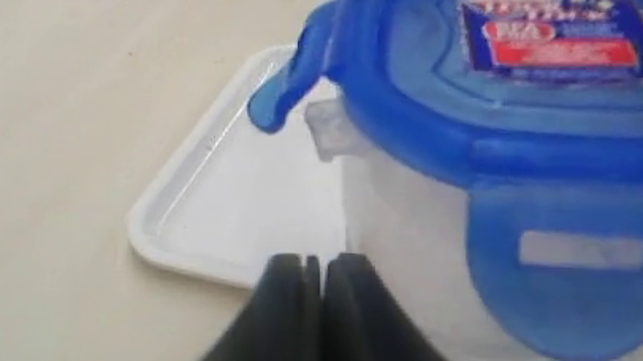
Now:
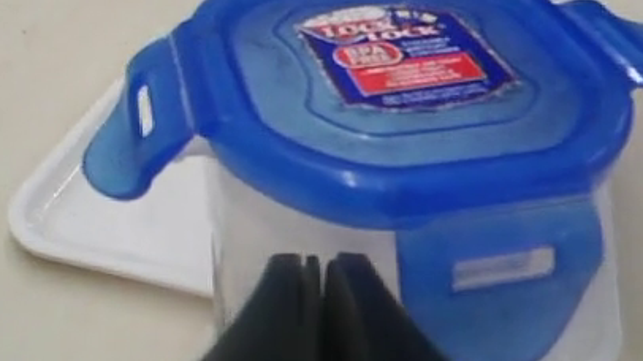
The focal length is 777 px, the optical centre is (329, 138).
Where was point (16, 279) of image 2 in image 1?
[136, 290]
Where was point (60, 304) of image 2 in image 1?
[179, 314]
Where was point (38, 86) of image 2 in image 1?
[145, 104]
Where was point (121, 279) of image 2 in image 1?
[234, 290]
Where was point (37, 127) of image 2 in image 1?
[146, 143]
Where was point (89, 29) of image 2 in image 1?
[189, 48]
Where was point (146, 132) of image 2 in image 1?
moved
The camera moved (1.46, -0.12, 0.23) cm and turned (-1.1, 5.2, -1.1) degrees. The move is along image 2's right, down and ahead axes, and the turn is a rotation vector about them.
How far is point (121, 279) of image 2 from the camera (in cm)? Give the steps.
Same point in image 1: (234, 290)
Lens distortion: small
Corrected for the turn = (234, 290) rotated by (1.1, -5.2, 1.1) degrees = (159, 274)
Disparity in x = 159 - 121 = 38 px
Pixels from centre = 159 - 329 = -170 px
Depth = (focal length × move right - pixels from centre × move ahead) / disparity = (777 × 1.46 - (-170) × 0.23) / 38 = (1134.42 - (-39.1)) / 38 = 1173.52 / 38 = 30.9 cm
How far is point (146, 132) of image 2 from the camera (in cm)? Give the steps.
Same point in image 1: it moved, so can't triangulate
Depth by eye ≈ 13.4 cm
